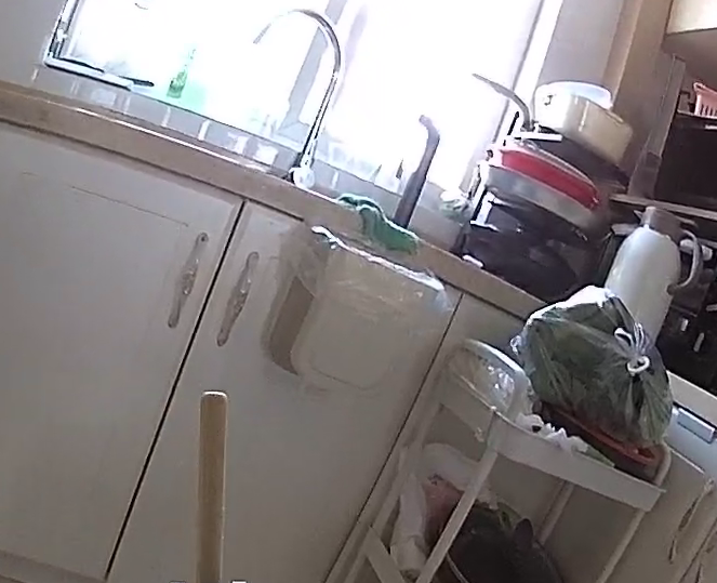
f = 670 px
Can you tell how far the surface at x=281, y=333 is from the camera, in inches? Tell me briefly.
The distance between the lens and the surface at x=281, y=333 is 36.0 in.
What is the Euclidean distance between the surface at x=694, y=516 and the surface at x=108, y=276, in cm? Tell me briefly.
The 3D distance between the surface at x=694, y=516 and the surface at x=108, y=276 comes to 94.4 cm.
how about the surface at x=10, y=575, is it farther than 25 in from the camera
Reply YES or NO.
YES
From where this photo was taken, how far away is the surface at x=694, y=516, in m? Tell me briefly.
From the viewpoint of this photo, the surface at x=694, y=516 is 0.895 m away.
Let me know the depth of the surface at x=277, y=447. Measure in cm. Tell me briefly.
Seen from the camera, the surface at x=277, y=447 lies at a depth of 100.7 cm.
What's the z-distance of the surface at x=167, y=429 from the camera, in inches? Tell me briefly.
The surface at x=167, y=429 appears at a camera distance of 37.6 in.
